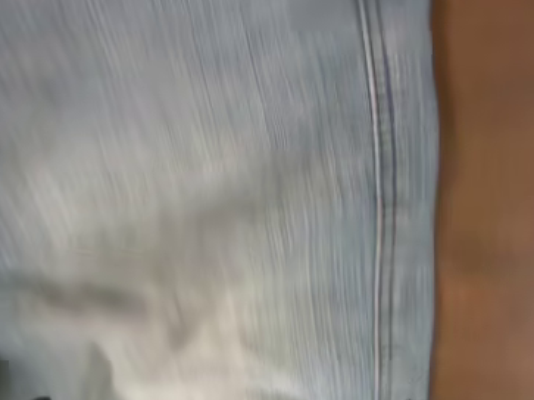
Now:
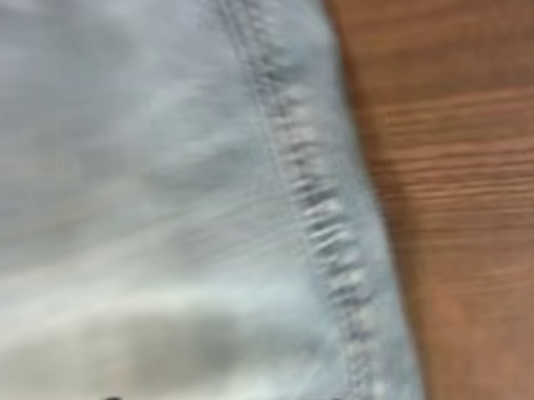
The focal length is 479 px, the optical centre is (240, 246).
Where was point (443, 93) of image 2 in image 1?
out of view
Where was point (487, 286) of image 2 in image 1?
out of view
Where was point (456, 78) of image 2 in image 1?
out of view
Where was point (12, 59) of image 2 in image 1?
out of view
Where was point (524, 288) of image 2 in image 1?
out of view
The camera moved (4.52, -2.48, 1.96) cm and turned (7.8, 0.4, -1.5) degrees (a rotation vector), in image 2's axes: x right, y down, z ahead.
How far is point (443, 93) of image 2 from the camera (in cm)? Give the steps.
In image 1: out of view, so can't triangulate
Estimated depth ≈ 13.6 cm
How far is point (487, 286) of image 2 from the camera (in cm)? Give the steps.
In image 1: out of view, so can't triangulate
Estimated depth ≈ 14.4 cm
